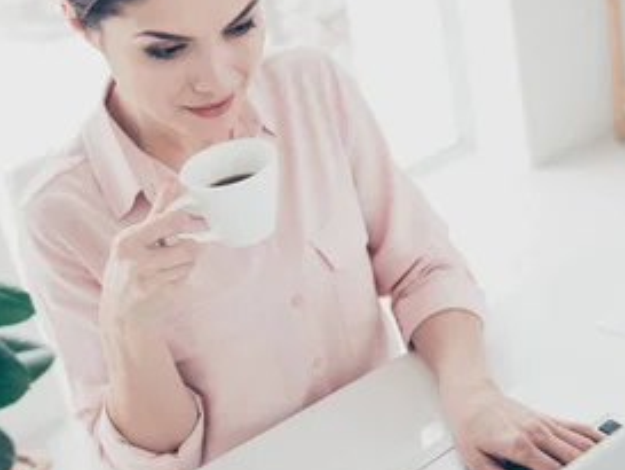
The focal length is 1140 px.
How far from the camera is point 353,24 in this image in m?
3.27

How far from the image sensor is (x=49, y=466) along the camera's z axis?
186 centimetres

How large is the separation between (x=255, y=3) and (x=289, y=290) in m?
0.34

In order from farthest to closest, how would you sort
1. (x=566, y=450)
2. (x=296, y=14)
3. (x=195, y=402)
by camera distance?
(x=296, y=14) > (x=195, y=402) > (x=566, y=450)

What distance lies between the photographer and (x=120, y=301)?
109cm

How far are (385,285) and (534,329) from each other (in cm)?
22

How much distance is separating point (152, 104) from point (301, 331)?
1.08ft

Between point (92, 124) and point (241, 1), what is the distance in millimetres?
253

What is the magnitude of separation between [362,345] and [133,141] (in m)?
0.38

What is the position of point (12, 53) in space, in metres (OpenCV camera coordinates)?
(-0.70, -0.42, 2.66)

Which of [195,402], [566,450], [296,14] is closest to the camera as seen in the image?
[566,450]

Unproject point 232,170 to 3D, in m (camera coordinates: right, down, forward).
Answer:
(-0.07, -0.06, 1.02)

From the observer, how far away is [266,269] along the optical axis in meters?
1.30

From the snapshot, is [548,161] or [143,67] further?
[548,161]

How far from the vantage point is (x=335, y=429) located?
1.18m

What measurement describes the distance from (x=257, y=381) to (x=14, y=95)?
63.4 inches

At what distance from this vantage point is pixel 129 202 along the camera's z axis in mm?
1254

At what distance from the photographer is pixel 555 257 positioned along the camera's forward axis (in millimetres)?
2817

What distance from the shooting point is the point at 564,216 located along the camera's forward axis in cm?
298

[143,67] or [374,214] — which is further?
[374,214]

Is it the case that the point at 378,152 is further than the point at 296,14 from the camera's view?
No

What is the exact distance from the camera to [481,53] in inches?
126

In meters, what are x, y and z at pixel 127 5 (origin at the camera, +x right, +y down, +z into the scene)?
(-0.18, -0.22, 1.10)
